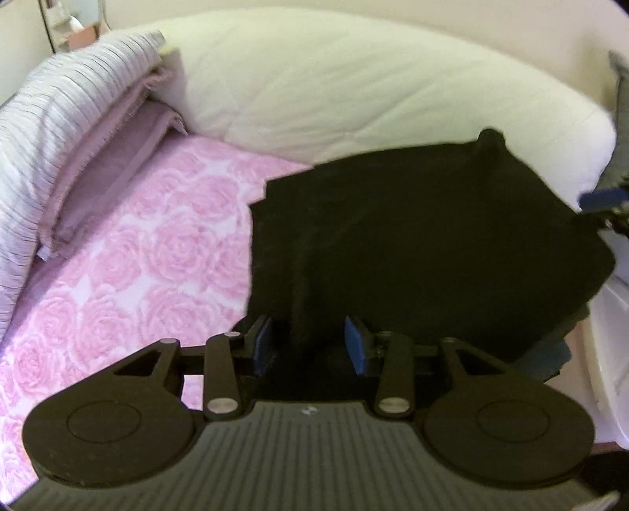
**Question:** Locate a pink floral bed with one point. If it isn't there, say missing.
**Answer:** (129, 252)

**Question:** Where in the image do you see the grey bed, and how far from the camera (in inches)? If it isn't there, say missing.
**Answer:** missing

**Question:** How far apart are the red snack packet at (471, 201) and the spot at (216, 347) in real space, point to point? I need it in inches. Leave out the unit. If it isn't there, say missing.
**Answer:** missing

